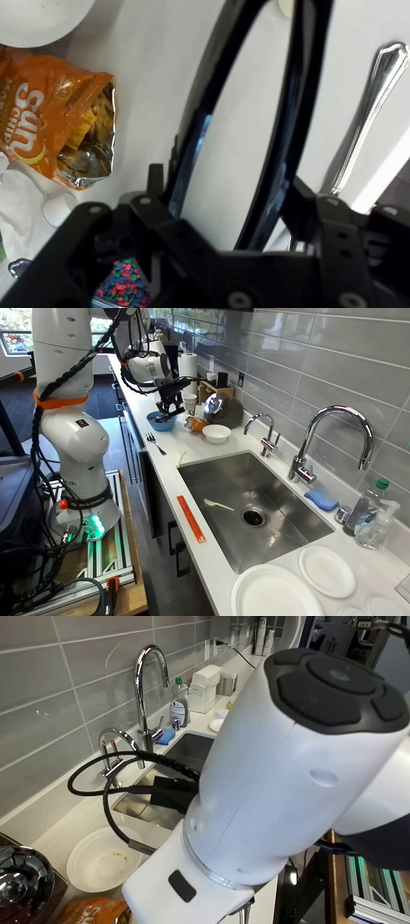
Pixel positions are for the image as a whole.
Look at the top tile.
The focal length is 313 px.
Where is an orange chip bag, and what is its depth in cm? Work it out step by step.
Position in the image: (47, 115)
Opposite edges: (41, 174), (64, 60)
Span in the image = √((64 - 41)² + (174 - 60)²) = 116 px
Real span ≈ 9.6 cm
Depth = focal length · real span / span in the image = 313 · 9.6 / 116 = 25.9 cm
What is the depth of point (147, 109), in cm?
31.0
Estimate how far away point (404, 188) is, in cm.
107.9
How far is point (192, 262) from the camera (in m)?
0.083
